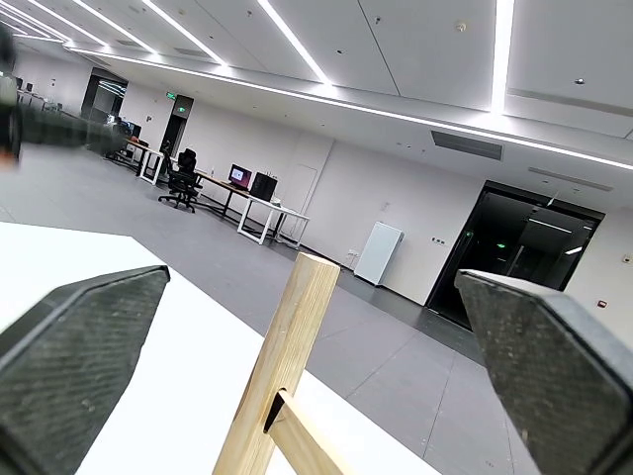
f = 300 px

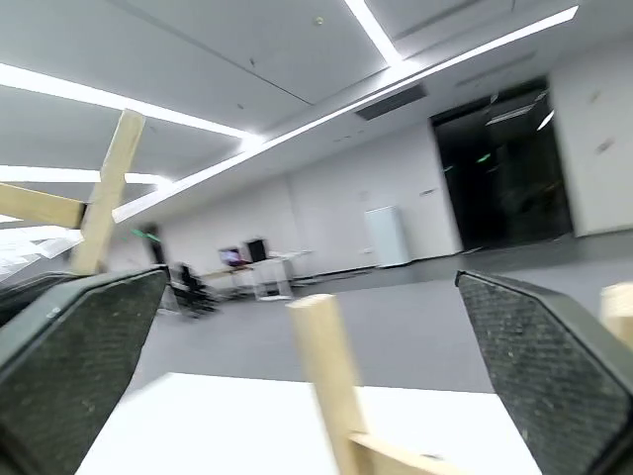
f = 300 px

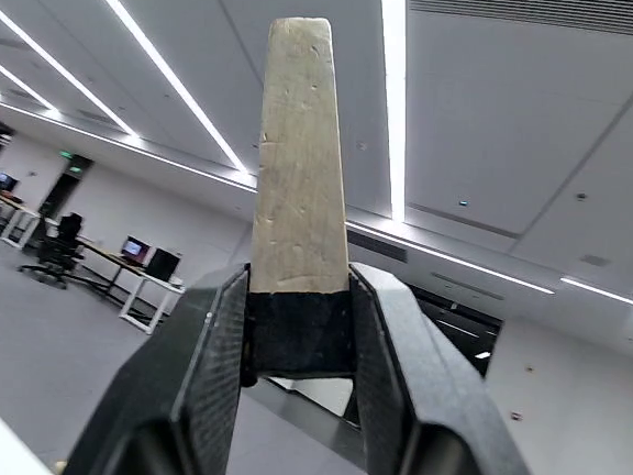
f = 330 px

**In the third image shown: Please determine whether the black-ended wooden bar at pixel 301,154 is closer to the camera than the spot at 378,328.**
No

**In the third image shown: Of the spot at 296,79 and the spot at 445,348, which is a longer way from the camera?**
The spot at 296,79

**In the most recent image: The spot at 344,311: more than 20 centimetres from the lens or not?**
No

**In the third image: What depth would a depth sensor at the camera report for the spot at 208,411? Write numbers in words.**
Six centimetres

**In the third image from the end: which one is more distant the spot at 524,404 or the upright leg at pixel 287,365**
The upright leg at pixel 287,365

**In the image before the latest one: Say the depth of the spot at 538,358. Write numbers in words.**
Six centimetres

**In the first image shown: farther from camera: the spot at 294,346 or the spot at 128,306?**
The spot at 294,346

